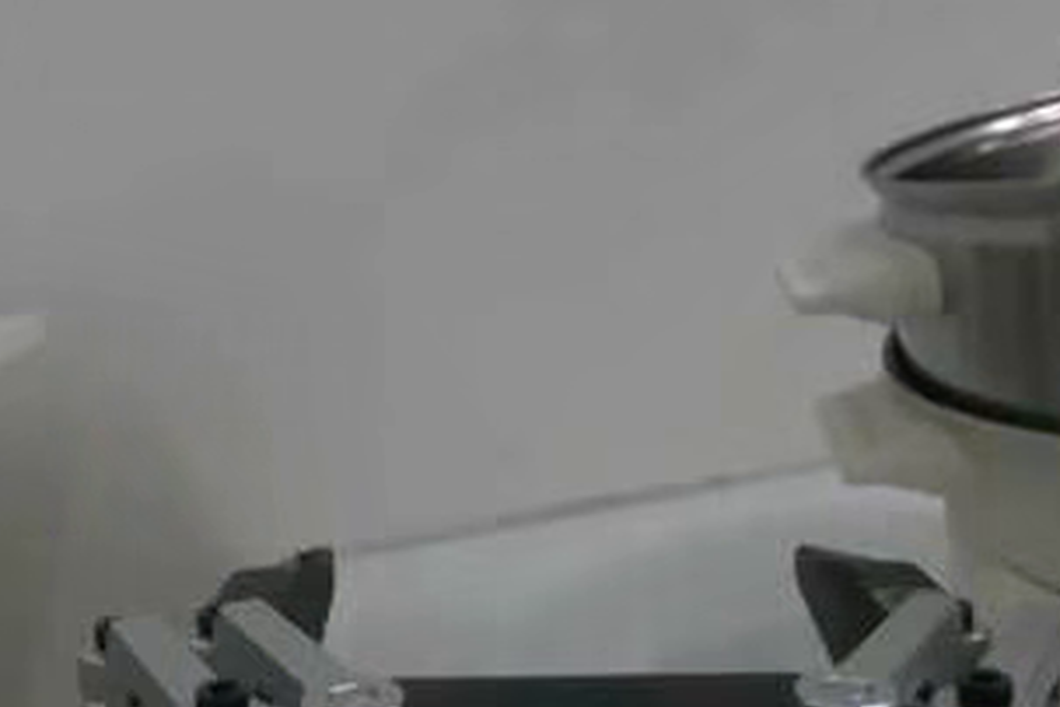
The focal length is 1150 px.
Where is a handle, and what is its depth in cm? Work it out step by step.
Pixel: (865, 274)
Edge pixels: (781, 273), (939, 273)
Apparent size = 939 − 781 = 158 px
Real size ≈ 5.3 cm
Distance from the camera = focal length × real size / apparent size = 1150 × 5.3 / 158 = 38.6 cm
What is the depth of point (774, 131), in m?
0.708
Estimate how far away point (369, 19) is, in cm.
71.5
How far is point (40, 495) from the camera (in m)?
0.795
